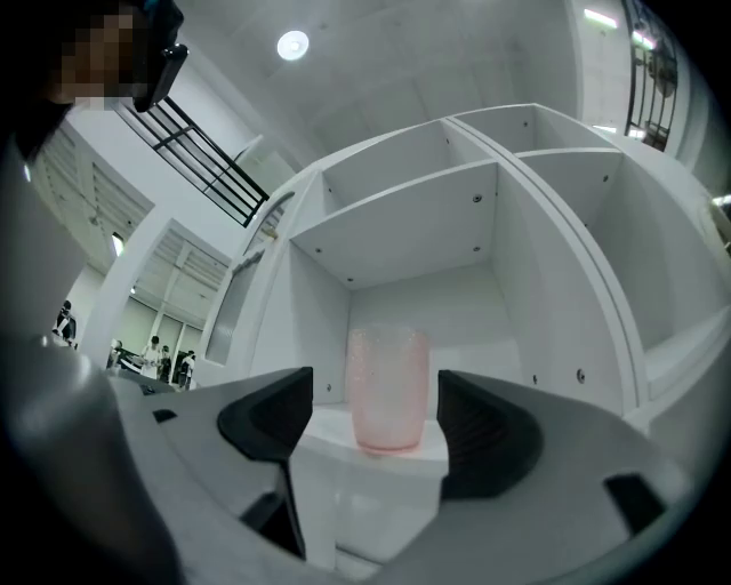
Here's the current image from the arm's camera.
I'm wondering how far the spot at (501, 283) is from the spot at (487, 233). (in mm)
Straight-line distance, the spot at (487, 233) to the spot at (501, 283): 108 millimetres.
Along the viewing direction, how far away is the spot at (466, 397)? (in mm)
Looking through the camera, the spot at (466, 397) is about 61 millimetres away.
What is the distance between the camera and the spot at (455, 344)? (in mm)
The depth of the spot at (455, 344) is 318 millimetres.
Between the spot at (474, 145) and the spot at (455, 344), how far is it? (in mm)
The segment joining the spot at (455, 344) and the spot at (474, 145) has a length of 375 millimetres.
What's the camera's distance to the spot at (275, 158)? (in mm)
The spot at (275, 158) lies at roughly 3039 millimetres from the camera.
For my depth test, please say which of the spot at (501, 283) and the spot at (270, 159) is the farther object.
Between the spot at (501, 283) and the spot at (270, 159), the more distant from the lens is the spot at (270, 159).
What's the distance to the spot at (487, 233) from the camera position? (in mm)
The estimated depth of the spot at (487, 233) from the camera is 288 millimetres.
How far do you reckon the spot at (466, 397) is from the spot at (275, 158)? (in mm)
The vector from the spot at (466, 397) to the spot at (275, 158) has a length of 4730 millimetres.
